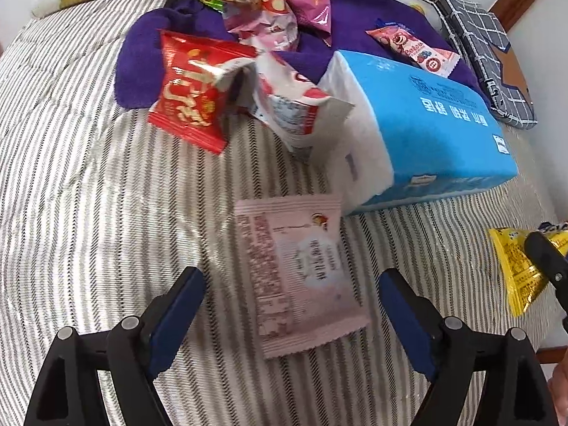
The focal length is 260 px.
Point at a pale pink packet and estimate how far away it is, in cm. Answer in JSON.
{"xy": [306, 302], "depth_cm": 11.0}
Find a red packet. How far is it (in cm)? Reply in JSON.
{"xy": [200, 67], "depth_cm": 10.1}
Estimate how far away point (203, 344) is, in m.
0.105
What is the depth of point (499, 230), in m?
0.189
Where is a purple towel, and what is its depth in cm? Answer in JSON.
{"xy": [357, 7], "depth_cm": 25.6}
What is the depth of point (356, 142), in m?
0.121
